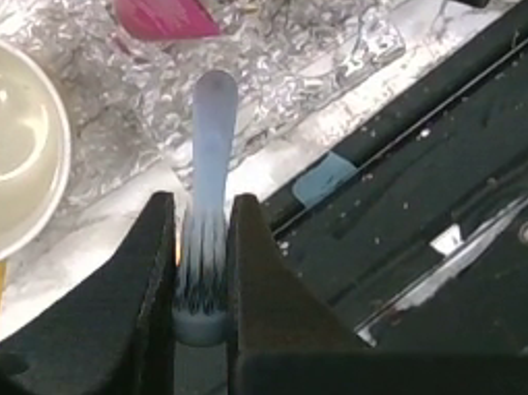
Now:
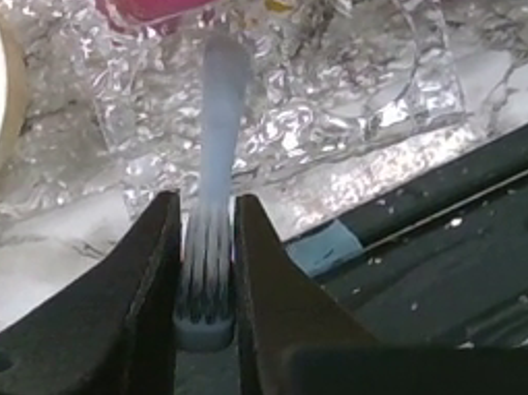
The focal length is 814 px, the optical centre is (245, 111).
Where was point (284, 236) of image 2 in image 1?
[293, 174]
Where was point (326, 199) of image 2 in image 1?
[318, 138]
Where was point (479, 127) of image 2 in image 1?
[428, 54]
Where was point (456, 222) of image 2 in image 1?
[425, 132]
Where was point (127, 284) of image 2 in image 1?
on the gripper
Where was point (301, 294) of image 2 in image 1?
on the gripper
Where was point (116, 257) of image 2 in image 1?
on the gripper
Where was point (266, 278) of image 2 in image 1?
on the gripper
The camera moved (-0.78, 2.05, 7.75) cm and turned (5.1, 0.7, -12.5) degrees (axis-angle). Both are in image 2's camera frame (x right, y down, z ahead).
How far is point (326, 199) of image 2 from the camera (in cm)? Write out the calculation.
Same point in image 1: (318, 138)
Lens distortion: small
Corrected for the turn = (318, 138) rotated by (-5.1, -0.7, 12.5) degrees = (293, 225)
Parallax in x = 293 - 326 = -33 px
Pixels from centre = 293 - 245 = 48 px
Depth = (focal length * move right - pixels from centre * move ahead) / parallax = (814 * (-0.78) - 48 * 7.75) / (-33) = (-634.92 - 372) / (-33) = -1006.92 / (-33) = 30.5 cm
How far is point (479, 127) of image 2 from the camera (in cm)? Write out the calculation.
Same point in image 1: (428, 54)
Lens distortion: small
Corrected for the turn = (428, 54) rotated by (-5.1, -0.7, 12.5) degrees = (418, 166)
Parallax in x = 418 - 479 = -61 px
Pixels from centre = 418 - 245 = 173 px
Depth = (focal length * move right - pixels from centre * move ahead) / parallax = (814 * (-0.78) - 173 * 7.75) / (-61) = (-634.92 - 1340.75) / (-61) = -1975.67 / (-61) = 32.4 cm
